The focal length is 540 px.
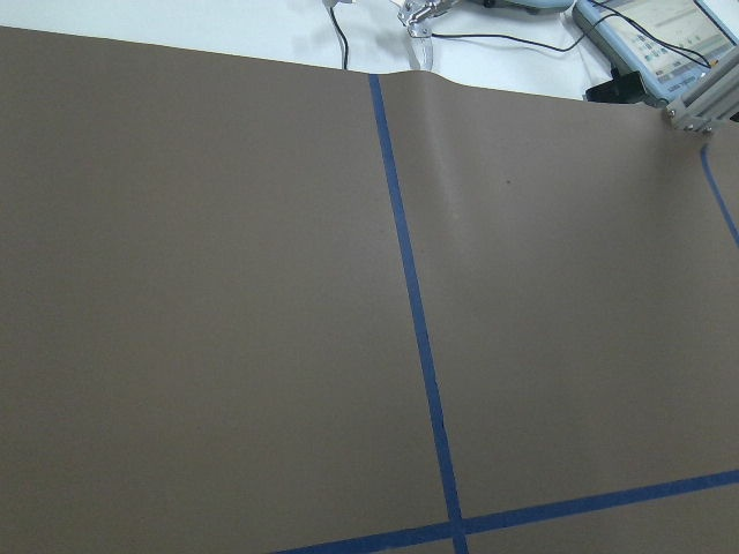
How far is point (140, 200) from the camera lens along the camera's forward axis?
387 mm

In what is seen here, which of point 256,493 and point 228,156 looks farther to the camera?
point 228,156

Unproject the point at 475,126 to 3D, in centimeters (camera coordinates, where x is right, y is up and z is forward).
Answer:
(10.3, 15.1, 52.6)

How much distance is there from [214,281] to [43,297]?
0.10m

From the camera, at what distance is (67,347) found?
33.2 cm

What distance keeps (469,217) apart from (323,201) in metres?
0.13

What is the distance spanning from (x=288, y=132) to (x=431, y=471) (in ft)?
0.96

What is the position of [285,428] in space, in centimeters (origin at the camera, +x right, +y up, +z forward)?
(-5.5, -9.8, 35.3)

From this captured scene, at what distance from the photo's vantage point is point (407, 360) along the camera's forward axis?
400 mm

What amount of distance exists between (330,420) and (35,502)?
0.17 m

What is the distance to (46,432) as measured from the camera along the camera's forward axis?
0.31m

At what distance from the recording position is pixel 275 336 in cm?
37.6

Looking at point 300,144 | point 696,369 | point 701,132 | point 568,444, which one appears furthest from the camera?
point 701,132

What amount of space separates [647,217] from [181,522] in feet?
1.65

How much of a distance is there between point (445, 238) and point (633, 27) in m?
0.63

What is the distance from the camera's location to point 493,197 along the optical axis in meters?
0.49

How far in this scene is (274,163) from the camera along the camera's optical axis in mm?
436

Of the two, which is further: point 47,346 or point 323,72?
point 323,72

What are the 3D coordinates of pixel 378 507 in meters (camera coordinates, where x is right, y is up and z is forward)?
(0.005, -0.148, 0.350)

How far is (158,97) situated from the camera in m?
0.43

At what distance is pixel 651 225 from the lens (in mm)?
547

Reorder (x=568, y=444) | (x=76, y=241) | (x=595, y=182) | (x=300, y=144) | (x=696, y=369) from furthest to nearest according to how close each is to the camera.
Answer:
(x=595, y=182), (x=696, y=369), (x=300, y=144), (x=568, y=444), (x=76, y=241)

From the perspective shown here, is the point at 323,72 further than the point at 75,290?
Yes
